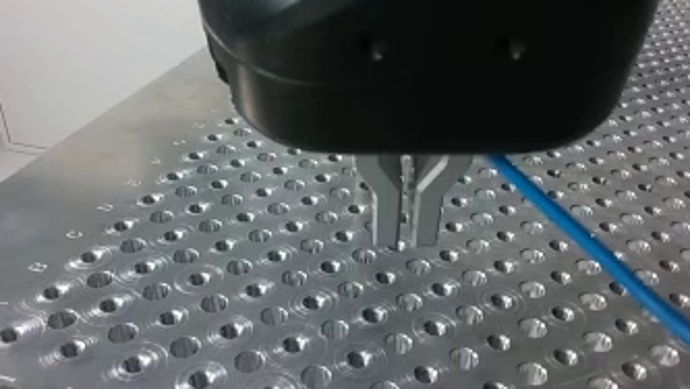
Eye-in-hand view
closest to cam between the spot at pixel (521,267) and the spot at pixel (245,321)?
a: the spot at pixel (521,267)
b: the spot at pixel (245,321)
b
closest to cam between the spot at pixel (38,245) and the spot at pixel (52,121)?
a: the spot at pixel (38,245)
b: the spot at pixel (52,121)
a
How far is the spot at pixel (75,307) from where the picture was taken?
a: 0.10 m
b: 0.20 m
b
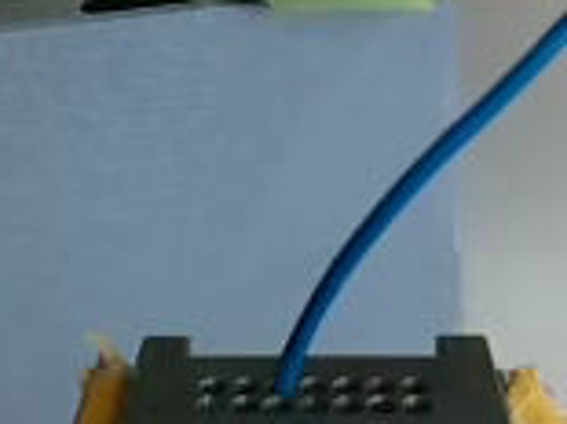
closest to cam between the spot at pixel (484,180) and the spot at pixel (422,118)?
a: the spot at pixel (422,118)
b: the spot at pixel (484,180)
a
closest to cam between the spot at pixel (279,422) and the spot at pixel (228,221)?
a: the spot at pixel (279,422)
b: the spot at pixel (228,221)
a
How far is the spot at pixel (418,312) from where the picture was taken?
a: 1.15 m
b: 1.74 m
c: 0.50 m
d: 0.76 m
d
